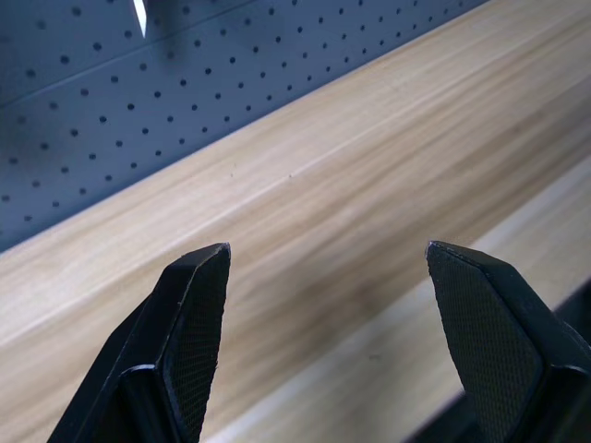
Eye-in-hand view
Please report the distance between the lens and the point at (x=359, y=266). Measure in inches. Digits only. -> 9.8
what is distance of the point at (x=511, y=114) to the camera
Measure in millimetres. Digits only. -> 319
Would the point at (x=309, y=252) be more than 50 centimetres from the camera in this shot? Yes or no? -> no
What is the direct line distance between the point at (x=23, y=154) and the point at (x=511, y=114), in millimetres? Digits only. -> 420
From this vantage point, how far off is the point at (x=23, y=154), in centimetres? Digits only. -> 29.5
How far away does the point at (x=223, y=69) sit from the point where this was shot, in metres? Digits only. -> 0.336
